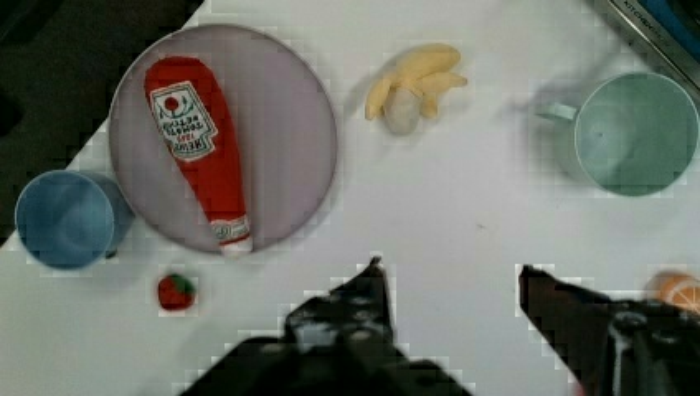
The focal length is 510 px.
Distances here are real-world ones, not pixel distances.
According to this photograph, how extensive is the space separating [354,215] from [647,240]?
1.103 feet

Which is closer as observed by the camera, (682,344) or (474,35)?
(682,344)

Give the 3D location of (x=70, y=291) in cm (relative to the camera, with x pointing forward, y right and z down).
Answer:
(56.0, -31.5, 10.9)

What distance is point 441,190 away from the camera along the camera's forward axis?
578 millimetres

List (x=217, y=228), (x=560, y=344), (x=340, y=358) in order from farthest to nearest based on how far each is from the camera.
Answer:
(x=217, y=228) > (x=560, y=344) > (x=340, y=358)

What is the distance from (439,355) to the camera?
569mm

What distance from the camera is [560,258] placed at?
1.902 feet

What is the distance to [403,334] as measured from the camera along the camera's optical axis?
56.9cm

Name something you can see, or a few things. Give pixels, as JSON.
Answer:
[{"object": "orange slice", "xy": [679, 291]}]

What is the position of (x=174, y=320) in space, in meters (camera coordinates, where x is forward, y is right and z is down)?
(0.563, -0.202, 0.142)

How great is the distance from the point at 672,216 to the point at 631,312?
1.788 feet

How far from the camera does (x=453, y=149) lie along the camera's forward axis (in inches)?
22.85

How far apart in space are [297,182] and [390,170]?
105mm

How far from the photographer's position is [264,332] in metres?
0.566

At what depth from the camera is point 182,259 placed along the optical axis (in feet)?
1.854

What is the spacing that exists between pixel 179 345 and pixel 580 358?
50.7 centimetres

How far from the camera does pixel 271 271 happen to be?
568mm

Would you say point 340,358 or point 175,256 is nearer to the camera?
point 340,358
